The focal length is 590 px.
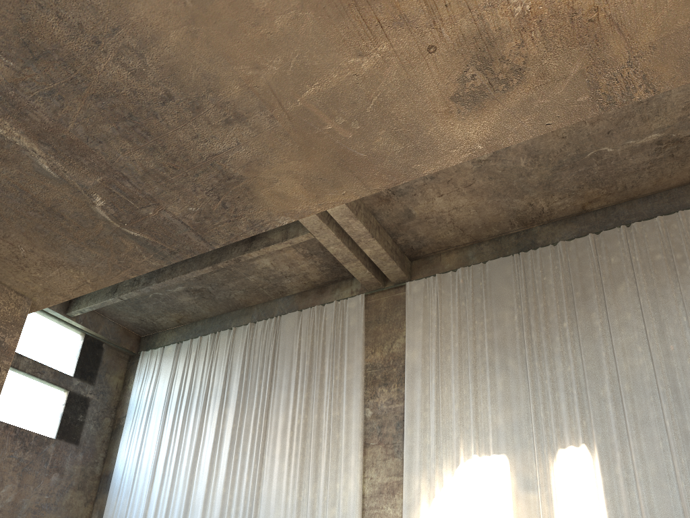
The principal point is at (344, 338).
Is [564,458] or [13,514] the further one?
[13,514]

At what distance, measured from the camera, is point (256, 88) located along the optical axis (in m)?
3.20

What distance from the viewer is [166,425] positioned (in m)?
15.8

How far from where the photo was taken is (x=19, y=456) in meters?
14.7

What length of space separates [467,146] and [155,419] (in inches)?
563

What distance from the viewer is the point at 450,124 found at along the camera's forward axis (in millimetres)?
3347

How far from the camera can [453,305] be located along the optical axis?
12.7m

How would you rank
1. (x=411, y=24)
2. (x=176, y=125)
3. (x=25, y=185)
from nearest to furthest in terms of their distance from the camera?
(x=411, y=24) → (x=176, y=125) → (x=25, y=185)

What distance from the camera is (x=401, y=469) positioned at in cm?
1189

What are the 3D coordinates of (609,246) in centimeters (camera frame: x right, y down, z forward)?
(511, -179, 1144)

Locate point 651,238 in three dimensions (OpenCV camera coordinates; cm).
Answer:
(572, -188, 1107)

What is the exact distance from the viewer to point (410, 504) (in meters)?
11.3

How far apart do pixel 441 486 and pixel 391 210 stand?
569 centimetres

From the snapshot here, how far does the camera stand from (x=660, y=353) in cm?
1015

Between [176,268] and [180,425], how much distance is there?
4.14 meters

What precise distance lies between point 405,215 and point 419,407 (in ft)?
13.3

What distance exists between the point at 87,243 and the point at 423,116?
2.77 metres

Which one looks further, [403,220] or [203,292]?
[203,292]

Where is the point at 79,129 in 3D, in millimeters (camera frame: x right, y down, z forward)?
(-1577, -1248, 3521)

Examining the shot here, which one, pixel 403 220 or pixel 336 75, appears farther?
pixel 403 220

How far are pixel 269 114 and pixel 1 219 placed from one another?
7.71 ft

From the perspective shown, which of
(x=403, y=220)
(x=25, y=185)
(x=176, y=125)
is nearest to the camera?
(x=176, y=125)

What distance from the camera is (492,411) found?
11.2m
